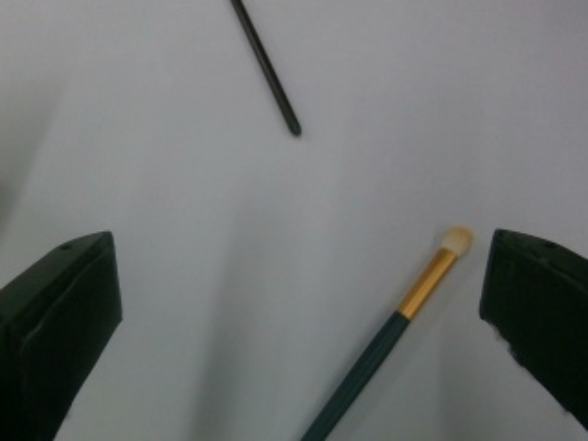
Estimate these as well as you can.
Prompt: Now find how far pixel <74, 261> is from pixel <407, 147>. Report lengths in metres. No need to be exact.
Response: 0.17 m

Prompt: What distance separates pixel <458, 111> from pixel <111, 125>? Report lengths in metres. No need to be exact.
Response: 0.18 m

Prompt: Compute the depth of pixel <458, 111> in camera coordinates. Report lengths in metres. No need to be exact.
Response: 0.21 m

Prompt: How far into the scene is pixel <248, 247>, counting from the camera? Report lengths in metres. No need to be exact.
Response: 0.18 m

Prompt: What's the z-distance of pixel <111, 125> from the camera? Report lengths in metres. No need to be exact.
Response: 0.19 m

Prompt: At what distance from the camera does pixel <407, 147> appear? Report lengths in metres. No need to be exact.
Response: 0.20 m

